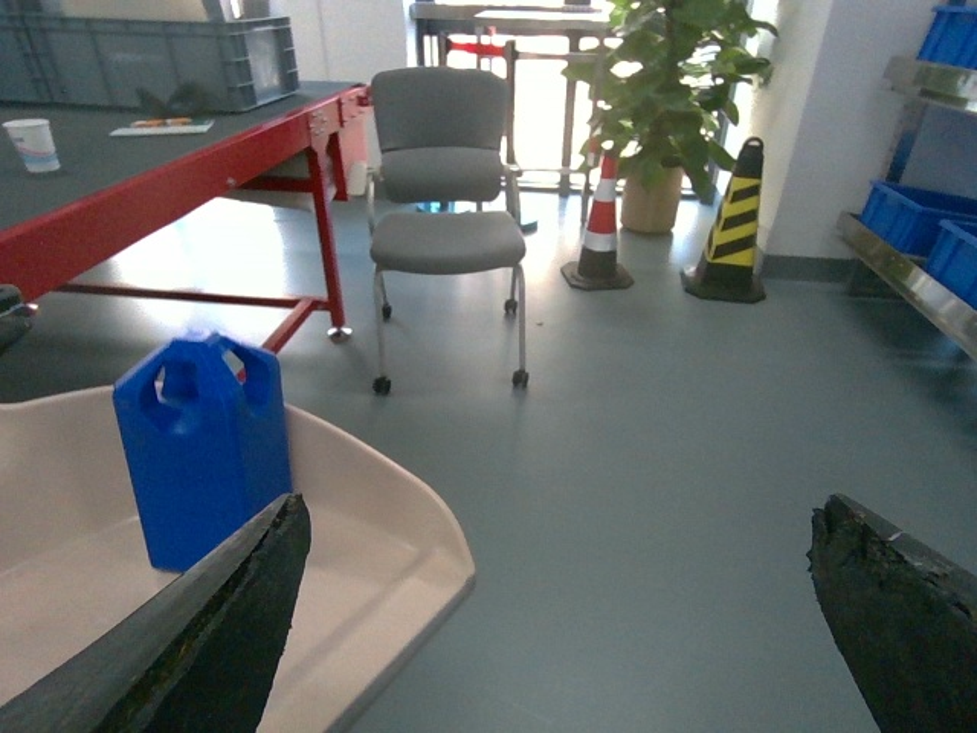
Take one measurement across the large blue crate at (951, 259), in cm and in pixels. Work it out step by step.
Physical size ≈ 22.4 cm
Endpoints: (951, 220), (951, 289)
Size in pixels = 289 - 220 = 69 px
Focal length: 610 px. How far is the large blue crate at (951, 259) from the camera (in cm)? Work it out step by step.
Depth = focal length × physical size / size in pixels = 610 × 22.4 / 69 = 198.0 cm
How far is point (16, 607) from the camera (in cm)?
23.5
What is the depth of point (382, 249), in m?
1.827
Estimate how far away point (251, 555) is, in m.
0.080
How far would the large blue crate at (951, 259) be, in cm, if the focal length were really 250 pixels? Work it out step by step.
Depth = focal length × physical size / size in pixels = 250 × 22.4 / 69 = 81.2 cm
